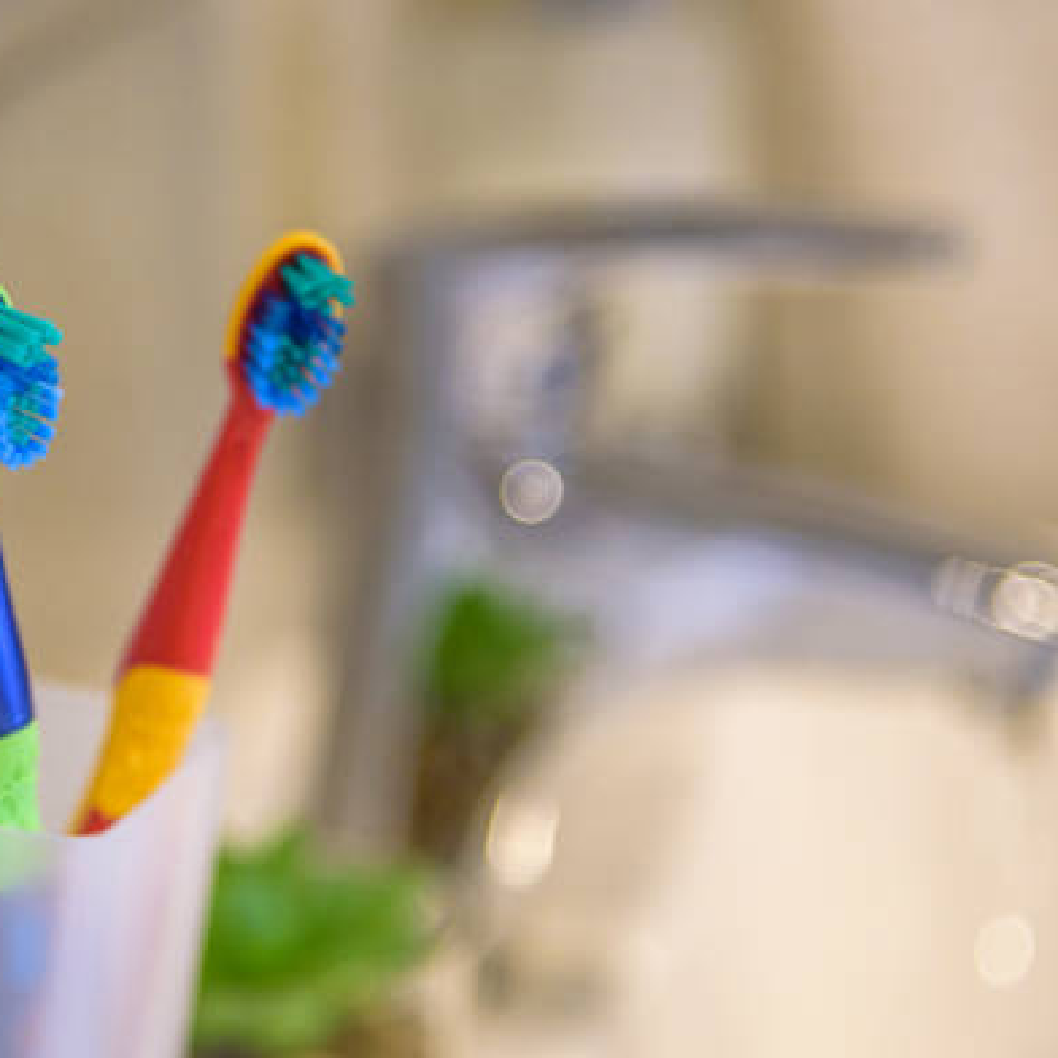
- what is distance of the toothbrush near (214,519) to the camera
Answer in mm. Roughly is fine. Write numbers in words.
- Two hundred ninety-seven millimetres
